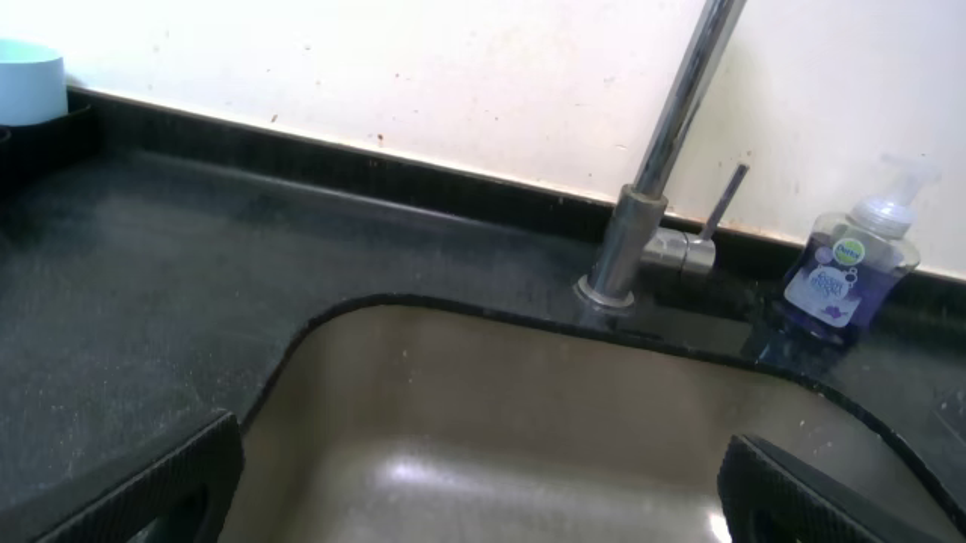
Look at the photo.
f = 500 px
Looking at this frame, how far are the fingertips from the soap bottle located at 850,272? (in cm)
Answer: 43.8
Sideways distance, fingertips to the faucet located at 648,166? (in cm)
Answer: right by 11.5
how far in front of the tool tip is the faucet located at 648,166, along the approach
(in cm)
Answer: 28.5
